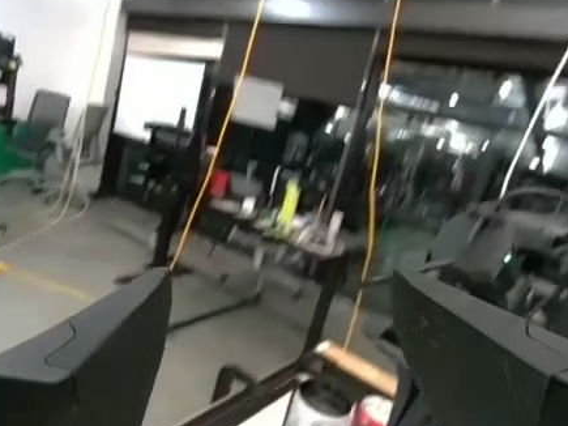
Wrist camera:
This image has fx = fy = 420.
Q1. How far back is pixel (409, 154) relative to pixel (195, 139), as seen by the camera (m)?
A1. 0.82 m

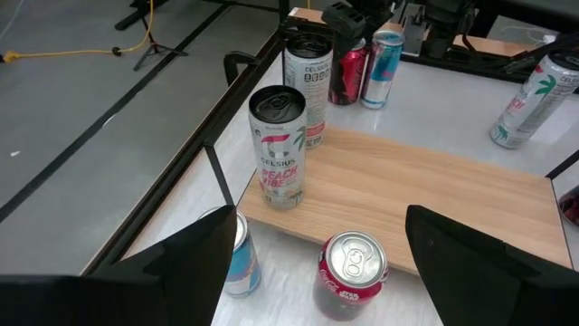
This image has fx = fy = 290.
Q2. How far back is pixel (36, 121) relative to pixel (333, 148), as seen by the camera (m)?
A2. 1.33 m

